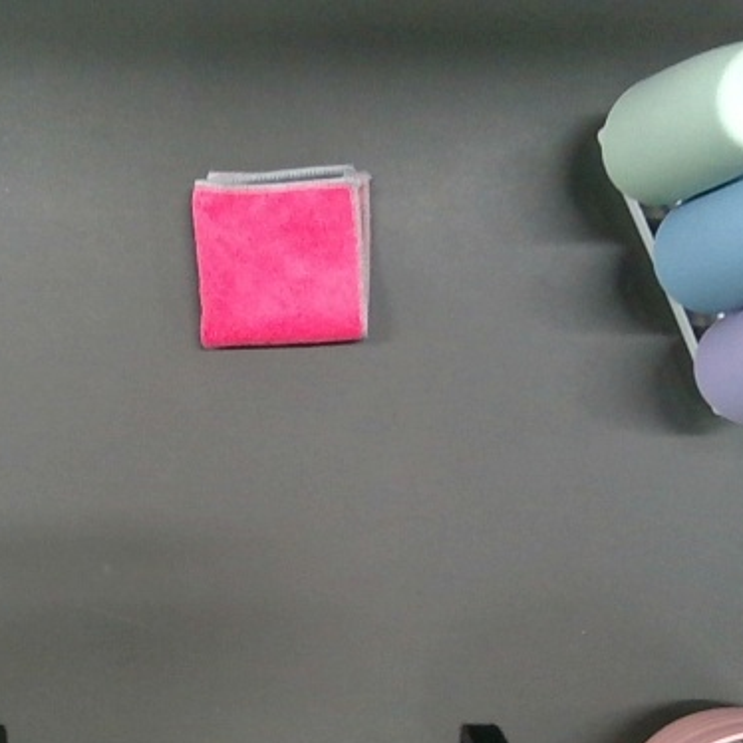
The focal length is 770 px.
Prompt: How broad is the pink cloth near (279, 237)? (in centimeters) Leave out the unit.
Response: 12.2

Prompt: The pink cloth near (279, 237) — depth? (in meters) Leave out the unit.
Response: 0.544

